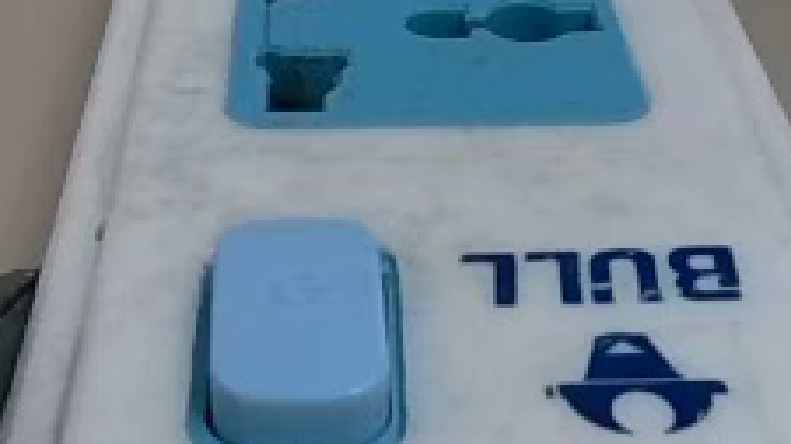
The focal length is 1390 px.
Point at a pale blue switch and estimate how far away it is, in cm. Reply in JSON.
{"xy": [299, 302], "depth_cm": 8.1}
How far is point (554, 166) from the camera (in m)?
0.097
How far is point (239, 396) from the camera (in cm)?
7.5
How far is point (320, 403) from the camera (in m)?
0.075
